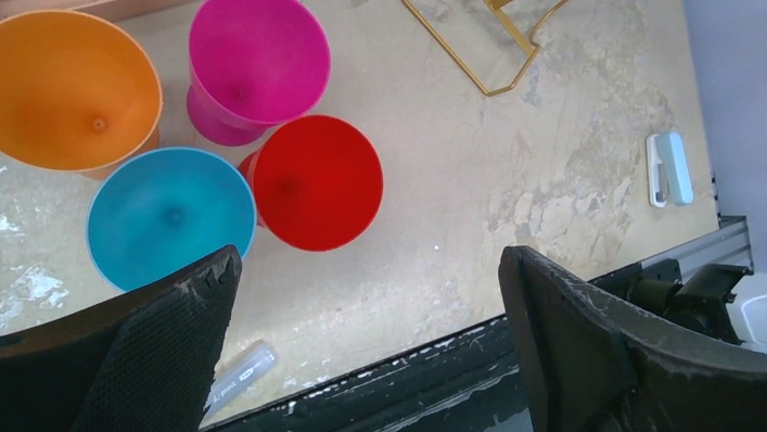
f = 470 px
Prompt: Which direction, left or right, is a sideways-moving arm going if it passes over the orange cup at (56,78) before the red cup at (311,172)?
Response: right

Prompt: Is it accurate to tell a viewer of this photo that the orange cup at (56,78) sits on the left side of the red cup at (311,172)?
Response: yes

